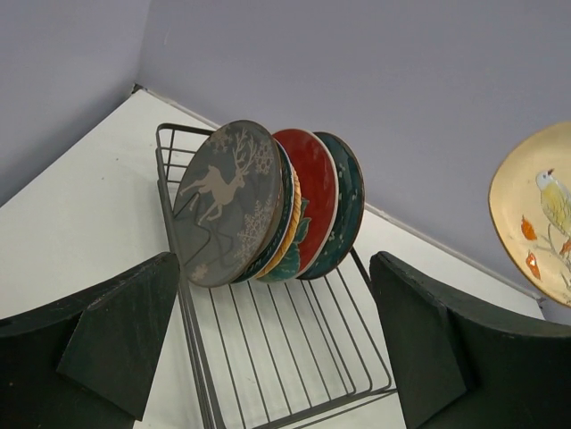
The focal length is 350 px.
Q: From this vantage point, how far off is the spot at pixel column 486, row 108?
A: About 65.5 cm from the camera.
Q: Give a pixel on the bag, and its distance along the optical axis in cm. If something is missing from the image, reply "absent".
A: absent
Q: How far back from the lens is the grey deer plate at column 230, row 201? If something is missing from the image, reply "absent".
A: It's 41.7 cm away.
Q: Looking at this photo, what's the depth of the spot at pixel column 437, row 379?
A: Roughly 8.6 cm.
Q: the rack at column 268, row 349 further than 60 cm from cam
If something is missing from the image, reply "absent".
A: no
